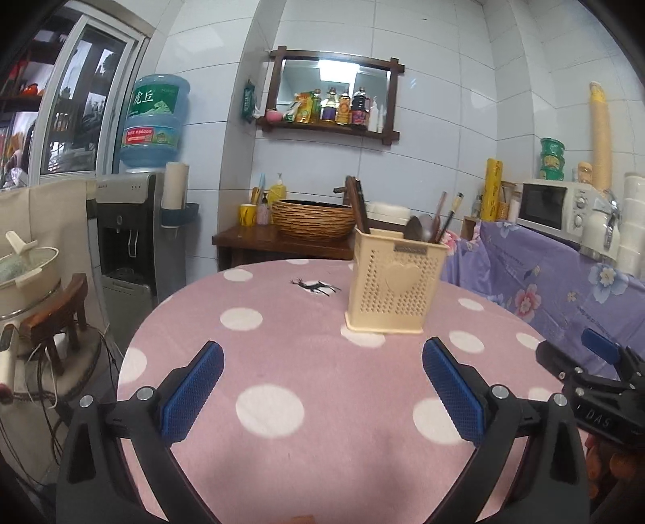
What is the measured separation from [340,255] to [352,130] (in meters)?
0.69

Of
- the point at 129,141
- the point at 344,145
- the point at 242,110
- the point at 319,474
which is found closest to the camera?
the point at 319,474

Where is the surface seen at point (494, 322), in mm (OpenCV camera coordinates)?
(383, 117, 447)

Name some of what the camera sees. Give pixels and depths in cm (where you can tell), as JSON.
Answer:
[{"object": "stool", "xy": [56, 318]}, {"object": "metal spoon", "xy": [415, 227], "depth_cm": 38.3}, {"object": "cream perforated utensil holder", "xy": [393, 282], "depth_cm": 35.9}, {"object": "water dispenser", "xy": [129, 225]}, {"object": "wooden side table", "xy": [282, 242], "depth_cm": 93.7}, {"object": "woven basket", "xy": [312, 219], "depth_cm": 93.3}]

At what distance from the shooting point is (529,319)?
65.8 centimetres

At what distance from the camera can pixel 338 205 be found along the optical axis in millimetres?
1215

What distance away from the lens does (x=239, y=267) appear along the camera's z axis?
60.1 cm

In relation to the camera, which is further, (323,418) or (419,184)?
(419,184)

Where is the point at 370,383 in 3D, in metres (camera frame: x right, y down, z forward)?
(0.057, 0.136, 0.273)

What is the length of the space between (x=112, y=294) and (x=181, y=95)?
0.86 metres

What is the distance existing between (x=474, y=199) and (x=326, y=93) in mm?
1086

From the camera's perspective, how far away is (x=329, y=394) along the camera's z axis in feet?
0.82

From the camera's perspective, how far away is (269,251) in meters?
1.00

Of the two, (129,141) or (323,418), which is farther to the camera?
(129,141)

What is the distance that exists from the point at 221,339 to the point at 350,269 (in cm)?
44.2

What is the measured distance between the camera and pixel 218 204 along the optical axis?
3.115 feet

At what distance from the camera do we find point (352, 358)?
1.047 ft

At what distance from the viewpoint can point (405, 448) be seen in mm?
181
